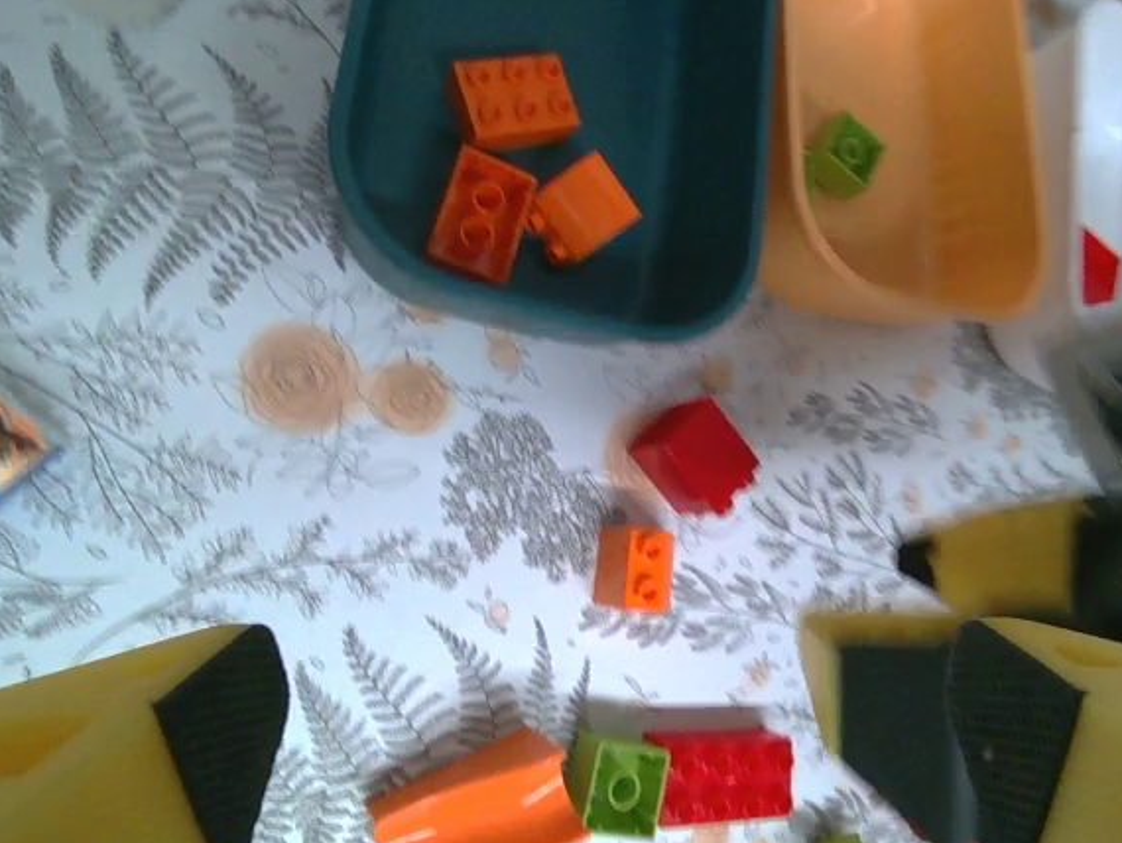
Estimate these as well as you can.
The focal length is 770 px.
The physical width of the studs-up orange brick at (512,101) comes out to 5 cm.
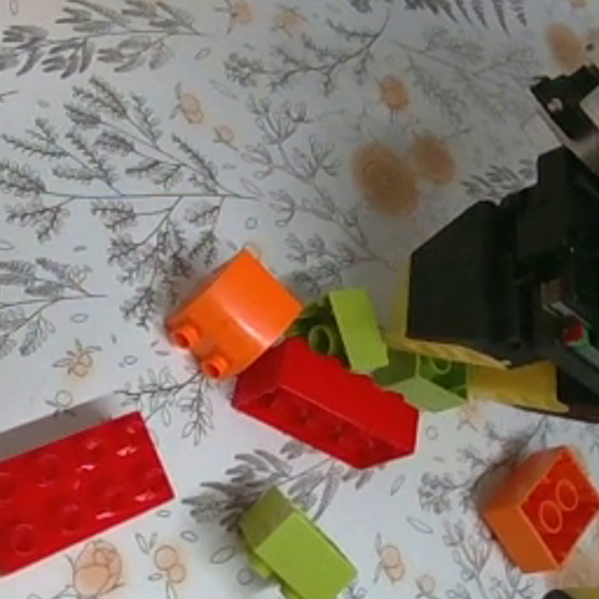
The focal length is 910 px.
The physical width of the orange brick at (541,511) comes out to 4 cm.
